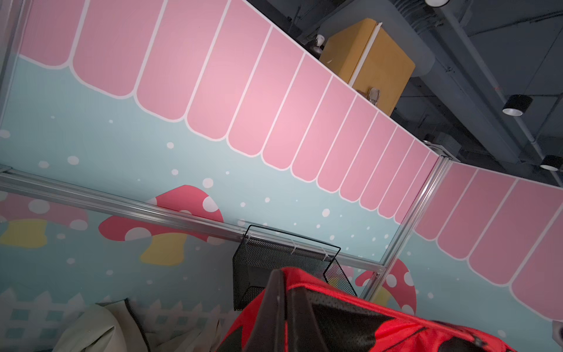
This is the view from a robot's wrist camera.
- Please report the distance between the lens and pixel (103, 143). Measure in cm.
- Looks like 42.2 centimetres.
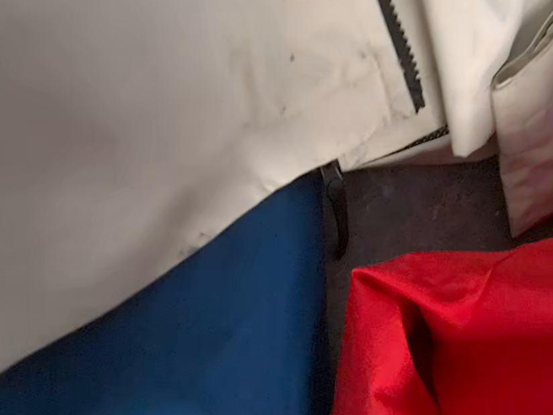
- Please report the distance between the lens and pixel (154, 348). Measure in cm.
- Looks like 13.4 centimetres.
